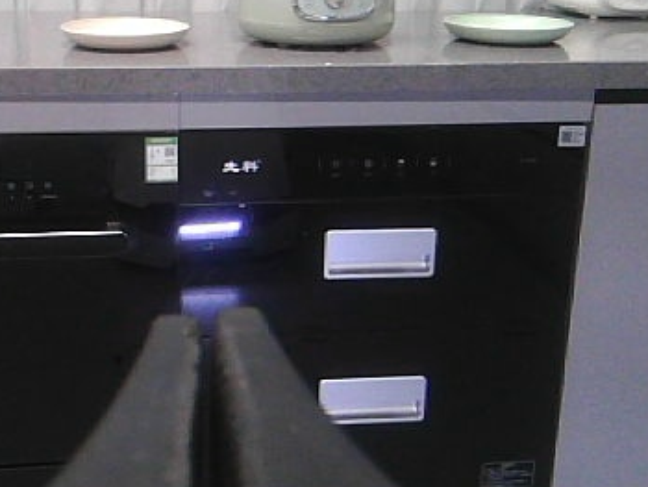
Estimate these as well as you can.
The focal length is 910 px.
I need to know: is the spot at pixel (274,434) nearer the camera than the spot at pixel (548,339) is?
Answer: Yes.
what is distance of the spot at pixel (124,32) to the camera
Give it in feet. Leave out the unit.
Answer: 4.5
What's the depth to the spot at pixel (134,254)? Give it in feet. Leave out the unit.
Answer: 4.1
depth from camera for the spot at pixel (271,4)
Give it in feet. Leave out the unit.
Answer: 4.3
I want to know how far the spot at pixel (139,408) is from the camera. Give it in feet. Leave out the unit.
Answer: 0.3
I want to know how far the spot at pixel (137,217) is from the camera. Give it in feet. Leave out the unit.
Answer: 4.1
